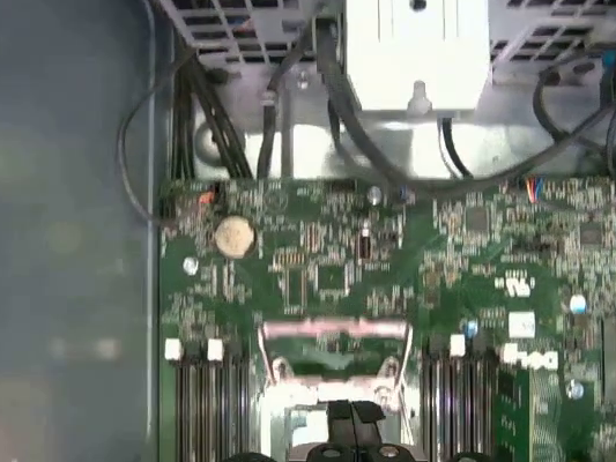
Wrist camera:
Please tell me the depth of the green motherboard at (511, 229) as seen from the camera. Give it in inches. Roughly 9.0in.
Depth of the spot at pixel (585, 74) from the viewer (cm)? 24.7cm from the camera.
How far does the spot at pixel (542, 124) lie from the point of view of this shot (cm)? The camera is 22.1cm from the spot at pixel (542, 124).
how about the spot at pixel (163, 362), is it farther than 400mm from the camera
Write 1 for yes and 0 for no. 0
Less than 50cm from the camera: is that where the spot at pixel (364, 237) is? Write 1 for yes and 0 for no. 1
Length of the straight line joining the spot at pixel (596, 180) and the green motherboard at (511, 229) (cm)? Best guess: 5.1cm.
